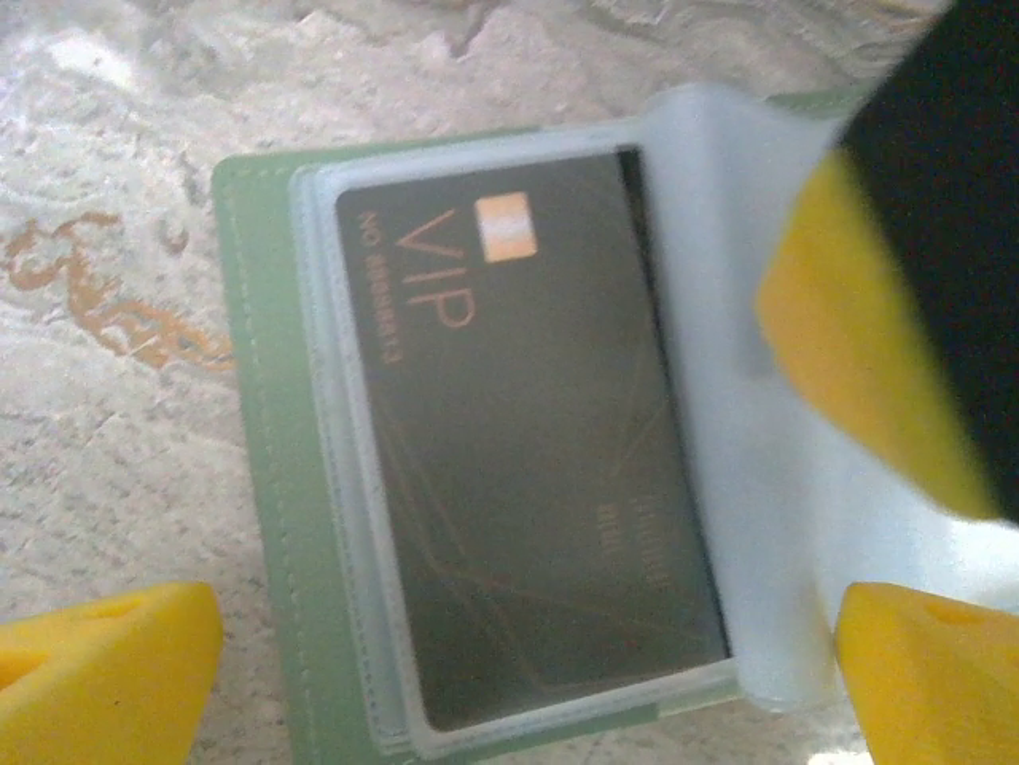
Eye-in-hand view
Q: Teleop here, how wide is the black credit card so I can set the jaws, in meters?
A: Roughly 0.05 m.
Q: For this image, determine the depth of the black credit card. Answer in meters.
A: Roughly 0.10 m.
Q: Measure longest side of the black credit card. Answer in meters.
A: Roughly 0.09 m.
